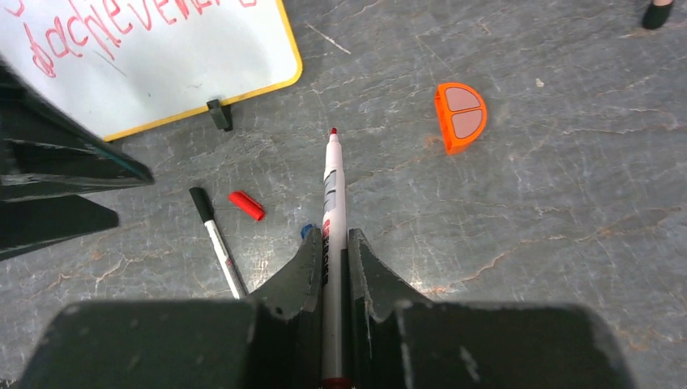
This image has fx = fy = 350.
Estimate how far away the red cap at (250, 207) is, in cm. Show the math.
Actual span ≈ 4.3 cm
Edges: (232, 192), (263, 217)
Span in pixels = √((263 - 232)² + (217 - 192)²) = 40 px
Distance = focal length · actual span / span in pixels = 350 · 4.3 / 40 = 37.6 cm
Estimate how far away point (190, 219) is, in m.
0.379
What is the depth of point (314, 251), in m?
0.114
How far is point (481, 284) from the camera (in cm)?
32.9
